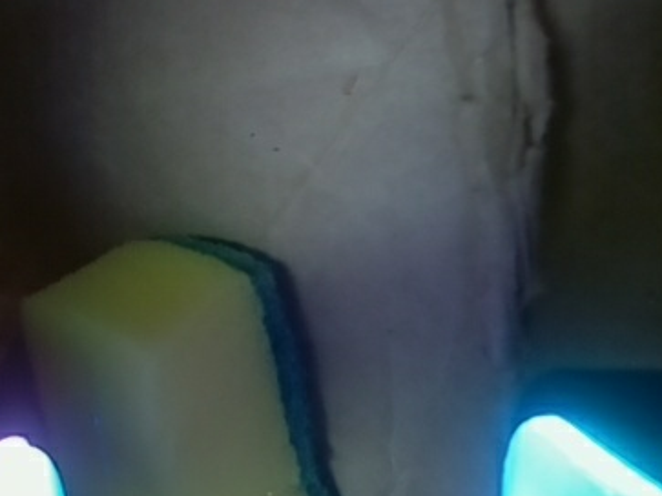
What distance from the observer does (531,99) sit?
73 mm

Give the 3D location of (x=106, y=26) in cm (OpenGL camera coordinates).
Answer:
(-3.2, 3.2, -8.2)

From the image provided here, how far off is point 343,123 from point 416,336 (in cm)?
3.1

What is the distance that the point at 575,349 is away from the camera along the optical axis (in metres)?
0.09

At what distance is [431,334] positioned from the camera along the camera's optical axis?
0.09 m

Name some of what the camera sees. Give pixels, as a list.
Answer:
- green sponge [196, 442]

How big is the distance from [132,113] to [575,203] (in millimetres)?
62

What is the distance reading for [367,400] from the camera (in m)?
0.09

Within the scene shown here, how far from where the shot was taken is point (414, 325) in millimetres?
86

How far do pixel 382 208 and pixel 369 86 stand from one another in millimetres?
16

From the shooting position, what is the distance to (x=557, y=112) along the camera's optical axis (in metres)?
0.07

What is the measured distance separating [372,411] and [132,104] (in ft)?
0.19

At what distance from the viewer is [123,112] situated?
87 mm

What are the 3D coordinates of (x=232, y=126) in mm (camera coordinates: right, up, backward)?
(-14, 17, -84)

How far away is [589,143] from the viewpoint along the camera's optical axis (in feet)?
0.24
